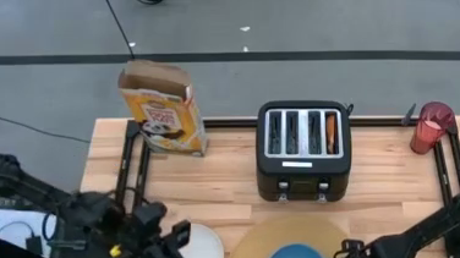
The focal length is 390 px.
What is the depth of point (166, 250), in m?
0.72
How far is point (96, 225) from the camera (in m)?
0.69
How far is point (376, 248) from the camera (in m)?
0.78
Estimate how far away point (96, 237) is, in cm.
88.7
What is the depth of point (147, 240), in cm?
72.3
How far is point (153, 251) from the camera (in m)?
0.69
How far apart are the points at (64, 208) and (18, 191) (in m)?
0.09
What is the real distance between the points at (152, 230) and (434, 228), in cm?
52.1
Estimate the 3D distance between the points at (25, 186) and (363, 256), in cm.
69.0
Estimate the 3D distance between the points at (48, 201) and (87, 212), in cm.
15.9
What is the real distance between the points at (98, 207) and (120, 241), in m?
0.09
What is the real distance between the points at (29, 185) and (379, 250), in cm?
70.3
